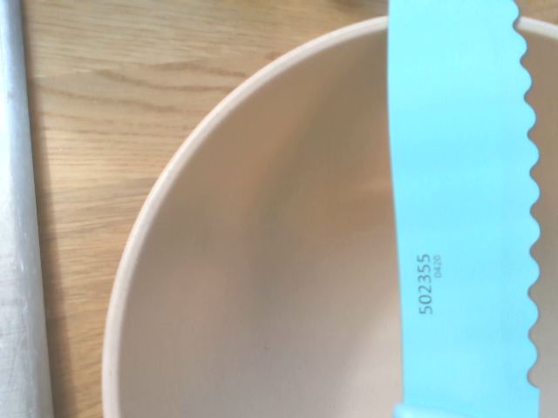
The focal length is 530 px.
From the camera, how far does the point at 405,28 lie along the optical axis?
13.8cm

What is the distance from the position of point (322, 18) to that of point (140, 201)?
4.31 inches

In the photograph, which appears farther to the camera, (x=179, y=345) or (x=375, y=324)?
(x=375, y=324)

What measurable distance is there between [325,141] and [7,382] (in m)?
0.147

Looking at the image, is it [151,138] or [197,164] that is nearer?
[197,164]

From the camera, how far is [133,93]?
0.718ft

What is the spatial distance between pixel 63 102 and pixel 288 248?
110 mm

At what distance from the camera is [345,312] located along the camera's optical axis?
21.3 centimetres

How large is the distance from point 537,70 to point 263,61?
0.108 metres

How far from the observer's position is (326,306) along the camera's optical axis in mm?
210

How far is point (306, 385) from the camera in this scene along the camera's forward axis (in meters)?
0.204

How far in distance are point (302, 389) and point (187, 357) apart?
0.202ft

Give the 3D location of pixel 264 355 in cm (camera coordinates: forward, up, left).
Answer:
(19.3, -5.3, 0.5)

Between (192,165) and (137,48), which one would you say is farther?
(137,48)

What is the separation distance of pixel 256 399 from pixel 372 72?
0.388 ft

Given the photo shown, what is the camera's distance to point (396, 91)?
136 millimetres

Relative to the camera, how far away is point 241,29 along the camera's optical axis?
22.5 centimetres

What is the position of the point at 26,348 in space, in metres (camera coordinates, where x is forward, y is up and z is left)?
(0.200, -0.052, 0.095)

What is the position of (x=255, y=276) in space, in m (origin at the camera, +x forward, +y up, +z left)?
(0.187, -0.024, 0.008)

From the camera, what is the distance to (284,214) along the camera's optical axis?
7.42 inches

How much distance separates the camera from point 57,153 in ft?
0.701
